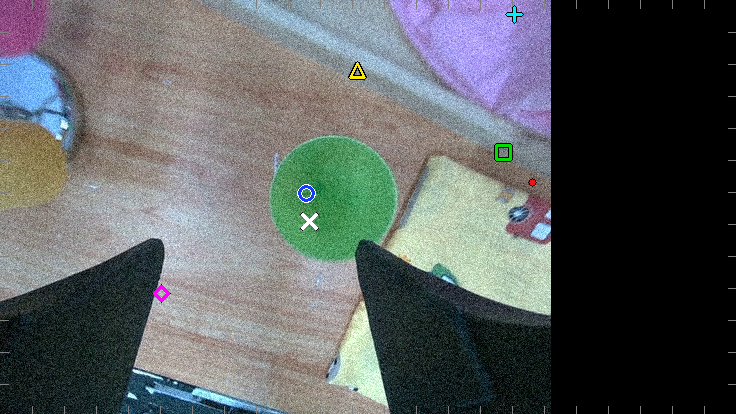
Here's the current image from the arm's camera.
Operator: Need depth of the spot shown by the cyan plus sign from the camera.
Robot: 12.7 inches.
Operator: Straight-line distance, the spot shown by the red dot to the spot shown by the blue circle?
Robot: ~10.3 inches
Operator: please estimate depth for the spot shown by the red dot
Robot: The camera is 14.4 inches from the spot shown by the red dot.
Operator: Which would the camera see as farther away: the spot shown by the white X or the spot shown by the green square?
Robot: Farther: the spot shown by the green square
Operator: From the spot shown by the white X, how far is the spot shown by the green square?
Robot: It's about 9.3 inches.
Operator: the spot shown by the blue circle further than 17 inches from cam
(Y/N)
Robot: N.
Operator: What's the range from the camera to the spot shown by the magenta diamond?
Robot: It's roughly 16.1 inches from the lens.
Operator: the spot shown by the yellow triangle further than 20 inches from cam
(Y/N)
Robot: N.
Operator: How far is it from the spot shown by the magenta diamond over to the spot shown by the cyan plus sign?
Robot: ~18.9 inches
